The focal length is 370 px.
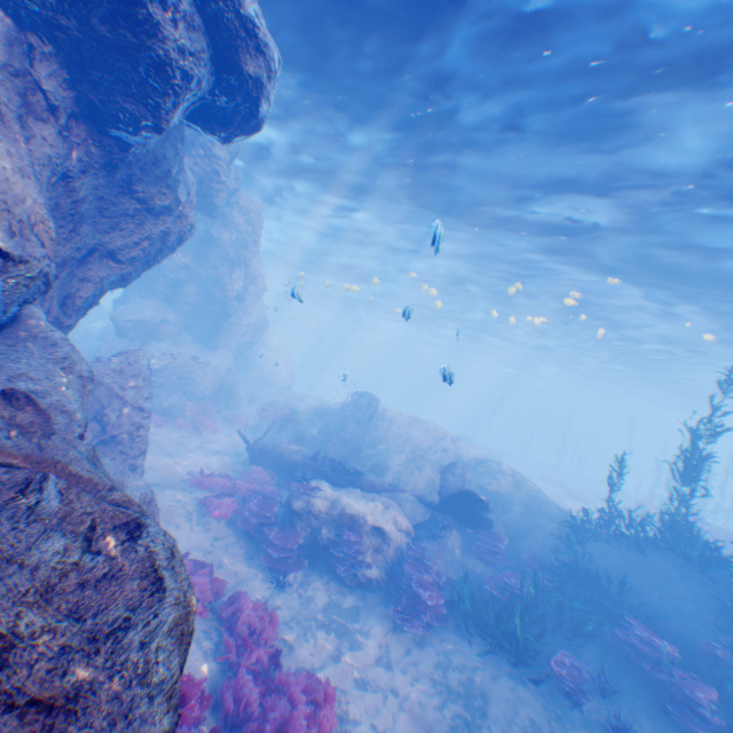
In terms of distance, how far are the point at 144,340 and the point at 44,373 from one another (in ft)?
52.2

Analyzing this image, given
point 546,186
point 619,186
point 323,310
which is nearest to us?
point 619,186

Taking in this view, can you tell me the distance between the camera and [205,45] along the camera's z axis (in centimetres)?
608

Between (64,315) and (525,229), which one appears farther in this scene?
(525,229)

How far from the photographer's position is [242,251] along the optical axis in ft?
68.8

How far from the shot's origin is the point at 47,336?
5.89 meters

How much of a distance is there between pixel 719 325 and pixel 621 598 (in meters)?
17.4

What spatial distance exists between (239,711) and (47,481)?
16.5 feet

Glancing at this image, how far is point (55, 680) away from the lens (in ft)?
7.95

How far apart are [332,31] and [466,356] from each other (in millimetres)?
55095

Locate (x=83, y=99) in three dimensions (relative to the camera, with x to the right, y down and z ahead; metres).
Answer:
(-4.69, -4.42, 6.06)

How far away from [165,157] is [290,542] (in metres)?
10.5

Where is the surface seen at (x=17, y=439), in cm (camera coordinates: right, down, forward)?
(-374, 78, 393)

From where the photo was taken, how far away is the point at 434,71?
9.41 metres

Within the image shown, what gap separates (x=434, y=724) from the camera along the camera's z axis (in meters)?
7.48

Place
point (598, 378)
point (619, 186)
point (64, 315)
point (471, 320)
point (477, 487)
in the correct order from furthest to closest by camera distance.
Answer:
1. point (598, 378)
2. point (471, 320)
3. point (477, 487)
4. point (619, 186)
5. point (64, 315)

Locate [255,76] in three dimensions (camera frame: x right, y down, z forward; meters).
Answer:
(-1.99, -5.22, 6.59)

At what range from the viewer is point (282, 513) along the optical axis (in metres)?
12.9

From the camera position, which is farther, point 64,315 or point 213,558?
point 213,558

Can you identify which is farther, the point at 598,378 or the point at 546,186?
the point at 598,378

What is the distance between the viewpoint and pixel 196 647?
6.75m

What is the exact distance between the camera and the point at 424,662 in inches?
348

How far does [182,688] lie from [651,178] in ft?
51.9
